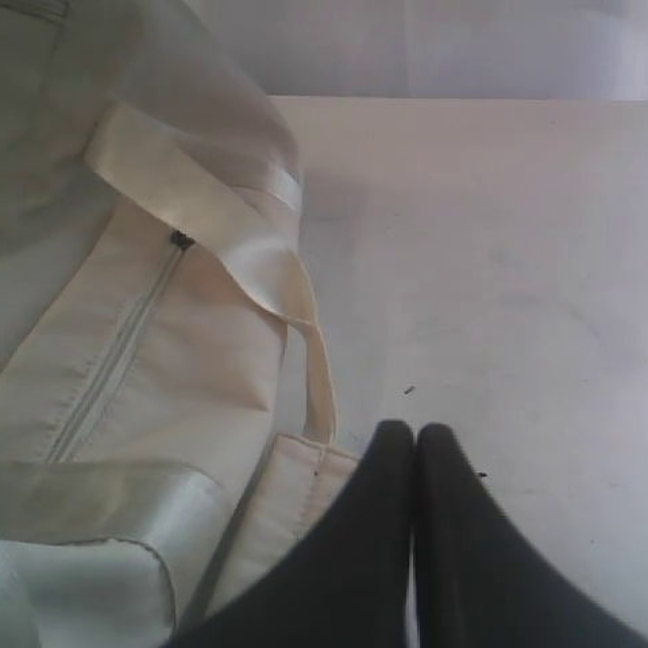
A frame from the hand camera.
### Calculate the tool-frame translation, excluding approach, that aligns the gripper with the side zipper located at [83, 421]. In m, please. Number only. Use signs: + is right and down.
[-0.119, 0.056]

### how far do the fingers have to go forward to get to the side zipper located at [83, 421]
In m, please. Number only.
0.113

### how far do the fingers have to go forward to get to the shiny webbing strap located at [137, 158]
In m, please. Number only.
0.244

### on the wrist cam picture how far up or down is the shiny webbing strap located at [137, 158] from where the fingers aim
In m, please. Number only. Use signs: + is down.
-0.018

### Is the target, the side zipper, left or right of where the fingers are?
left

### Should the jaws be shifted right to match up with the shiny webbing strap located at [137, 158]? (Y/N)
N

